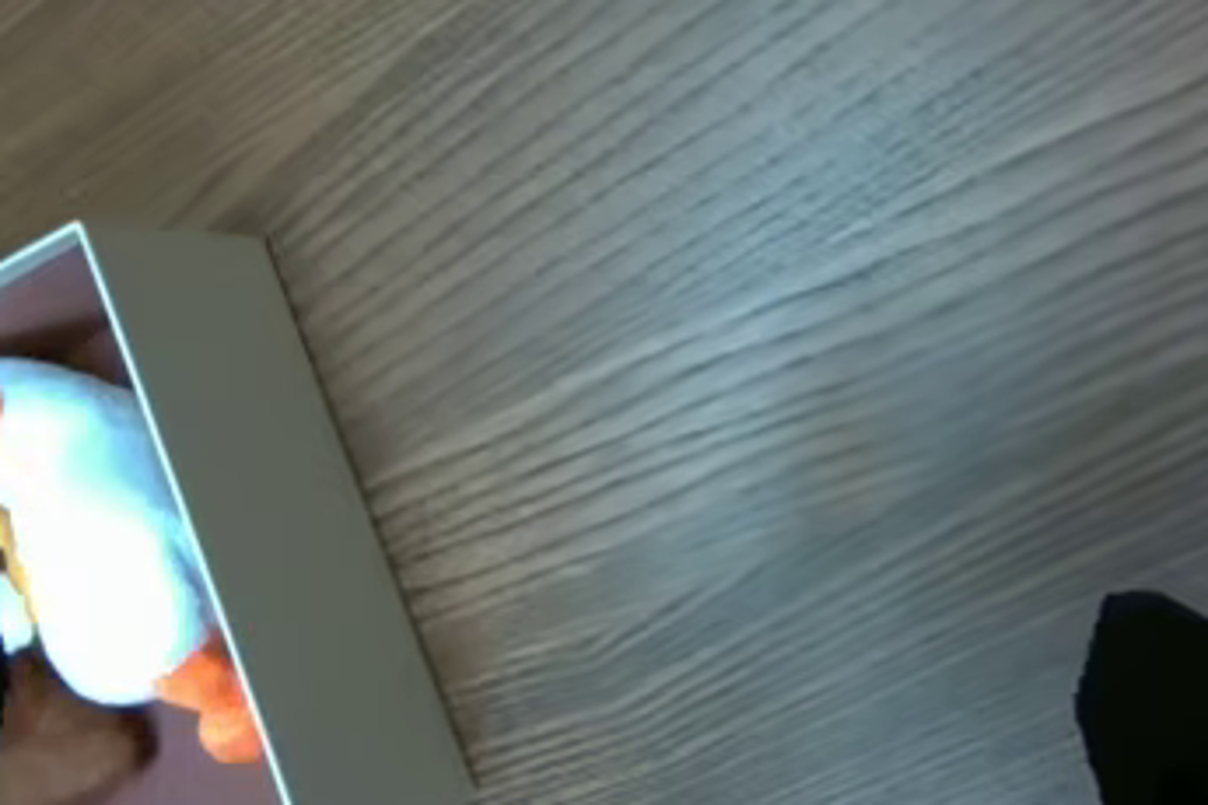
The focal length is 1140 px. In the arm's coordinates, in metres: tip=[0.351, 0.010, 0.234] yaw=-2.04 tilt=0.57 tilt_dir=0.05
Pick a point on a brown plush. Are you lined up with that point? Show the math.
Brown plush: pixel (71, 747)
Where the gripper would land: (791, 411)
Error right in the image ≈ -0.221 m
Error up in the image ≈ -0.111 m
Image right, in the arm's axes = (cos(yaw), sin(yaw)) = (cos(-2.04), sin(-2.04)) = (-0.452, -0.892)
Image up, in the arm's axes = (-sin(yaw), cos(yaw)) = (0.892, -0.452)
Move = error right * image right + error up * image up = -0.221 * (-0.452, -0.892) + (-0.111) * (0.892, -0.452) = (0.001, 0.247) m
Target = tip + move = (0.351, 0.010) + (0.001, 0.247) = (0.352, 0.257) m
Distance to move = sqrt(0.001^2 + 0.247^2) = 0.247 m
Lined up (within 0.02 m)? 0.247 >= 0.02, so no
